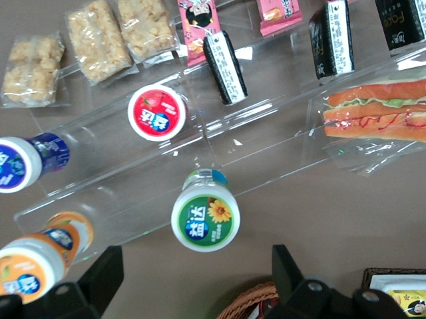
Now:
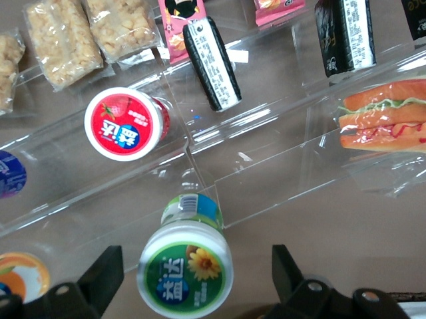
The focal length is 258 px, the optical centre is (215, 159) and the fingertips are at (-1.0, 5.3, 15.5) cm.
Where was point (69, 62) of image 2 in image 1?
[104, 61]
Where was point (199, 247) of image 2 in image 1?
[216, 198]
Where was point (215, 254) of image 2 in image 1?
[227, 204]
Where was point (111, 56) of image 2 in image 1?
[139, 57]
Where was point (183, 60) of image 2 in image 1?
[200, 62]
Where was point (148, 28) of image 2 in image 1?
[170, 35]
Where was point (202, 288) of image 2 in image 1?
[217, 228]
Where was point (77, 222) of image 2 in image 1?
[116, 190]
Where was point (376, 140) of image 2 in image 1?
[349, 129]
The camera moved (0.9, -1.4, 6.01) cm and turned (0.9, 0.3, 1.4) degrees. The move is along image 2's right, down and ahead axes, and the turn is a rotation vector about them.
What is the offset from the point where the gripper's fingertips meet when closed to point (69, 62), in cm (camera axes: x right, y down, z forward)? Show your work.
Match in image 1: (104, 61)
Lens distortion: small
Without the rotation = (104, 61) rotated by (-0.9, -0.3, -1.4) degrees = (101, 68)
Parallax in x = 101 - 69 = 32 px
Pixels from centre = 101 - 215 = -114 px
Depth = (focal length · move right - pixels from centre · move ahead) / parallax = (258 · 0.9 - (-114) · 6.01) / 32 = (232.2 - (-685.14)) / 32 = 917.34 / 32 = 28.7 cm
Right of the camera ≈ -16.5 cm
Down from the camera ≈ -11.1 cm
From the fingertips = (right, down, depth) - fingertips = (-16.5, -11.1, 28.7) - (-1.0, 5.3, 15.5) = (-15.5, -16.4, 13.2) cm
Between the fingers? no
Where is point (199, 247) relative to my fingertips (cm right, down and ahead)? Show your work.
Match in image 1: (216, 198)
Lens distortion: small
Without the rotation = (216, 198) rotated by (-0.9, -0.3, -1.4) degrees = (216, 202)
Parallax in y = 202 - 247 = -45 px
Pixels from centre = 202 - 159 = 43 px
Depth = (focal length · move down - pixels from centre · move ahead) / parallax = (258 · (-1.4) - 43 · 6.01) / (-45) = (-361.2 - 258.43) / (-45) = -619.63 / (-45) = 13.8 cm
Right of the camera = (x - centre x) · depth / focal length = (199 - 215) · 13.8 / 258 = -0.9 cm
Down from the camera = (y - centre y) · depth / focal length = (247 - 159) · 13.8 / 258 = 4.7 cm
From the fingertips = (right, down, depth) - fingertips = (-0.9, 4.7, 13.8) - (-1.0, 5.3, 15.5) = (0.1, -0.6, -1.7) cm
Between the fingers? yes
